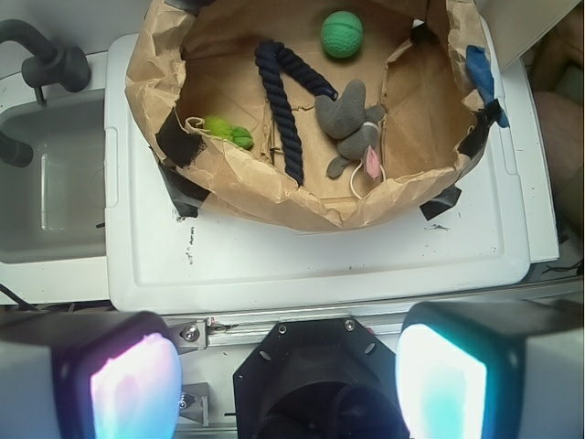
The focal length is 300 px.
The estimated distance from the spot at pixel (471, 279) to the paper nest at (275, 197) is 21.6 cm.
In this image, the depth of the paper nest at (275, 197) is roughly 16.6 cm.
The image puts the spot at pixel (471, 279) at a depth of 26.9 cm.
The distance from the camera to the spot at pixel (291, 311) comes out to 27.5 cm.
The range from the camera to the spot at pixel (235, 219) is 28.4 cm.
